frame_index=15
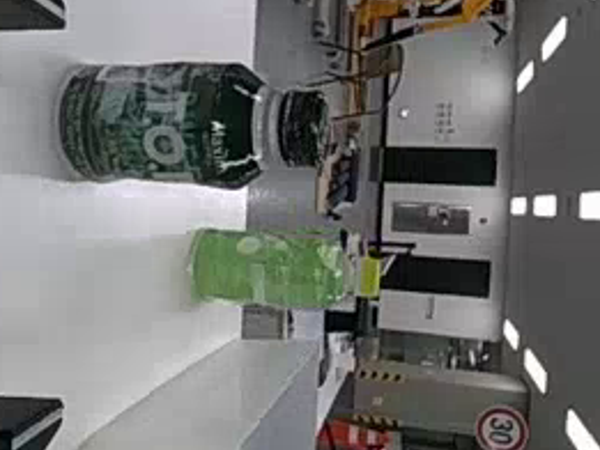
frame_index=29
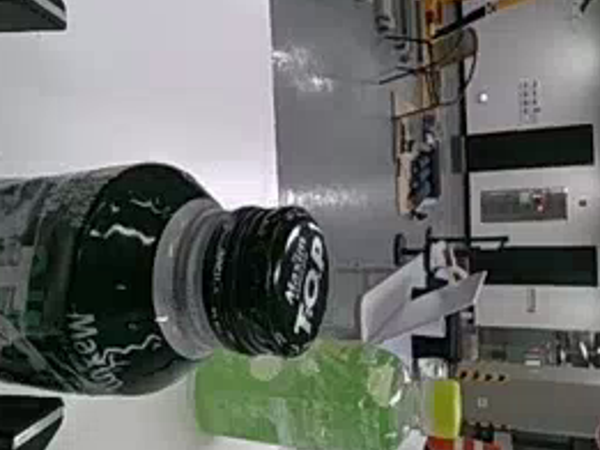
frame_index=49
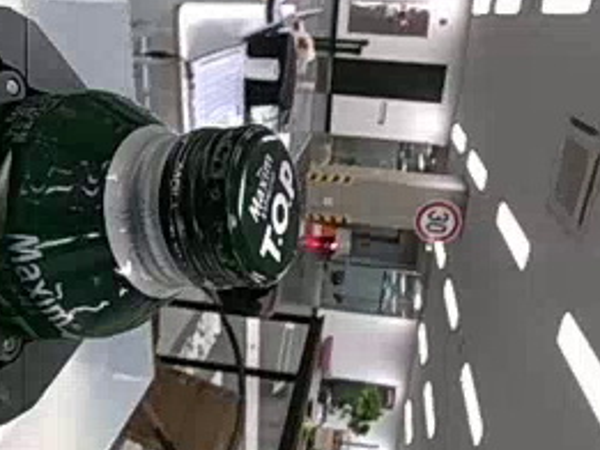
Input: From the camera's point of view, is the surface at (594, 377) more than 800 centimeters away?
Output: No
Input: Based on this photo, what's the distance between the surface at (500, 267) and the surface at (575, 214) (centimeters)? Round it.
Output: 201 centimeters
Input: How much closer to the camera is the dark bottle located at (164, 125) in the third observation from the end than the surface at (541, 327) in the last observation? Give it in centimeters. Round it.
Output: 414 centimeters
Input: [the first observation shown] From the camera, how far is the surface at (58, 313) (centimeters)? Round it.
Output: 26 centimeters
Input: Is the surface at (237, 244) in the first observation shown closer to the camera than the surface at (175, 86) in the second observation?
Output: No
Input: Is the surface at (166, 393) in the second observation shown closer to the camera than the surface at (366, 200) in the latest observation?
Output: Yes
